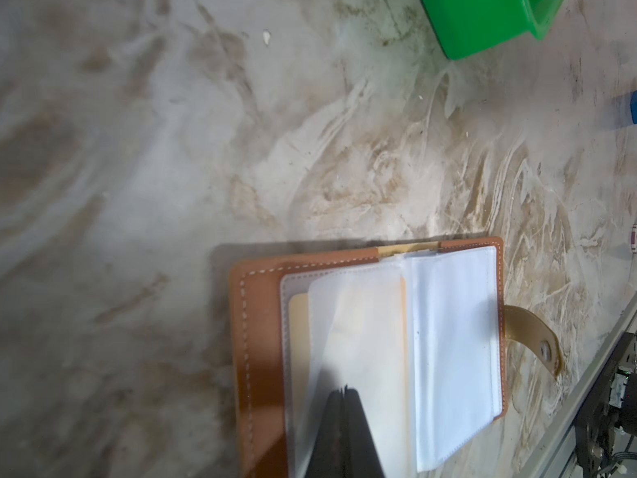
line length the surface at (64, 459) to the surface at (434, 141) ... 16.9 cm
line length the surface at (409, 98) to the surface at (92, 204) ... 12.5 cm
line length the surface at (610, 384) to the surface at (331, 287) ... 38.2 cm
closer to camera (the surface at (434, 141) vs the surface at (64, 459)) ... The surface at (64, 459)
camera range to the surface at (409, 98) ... 12.9 cm
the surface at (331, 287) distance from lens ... 9.7 cm
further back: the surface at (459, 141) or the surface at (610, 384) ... The surface at (610, 384)
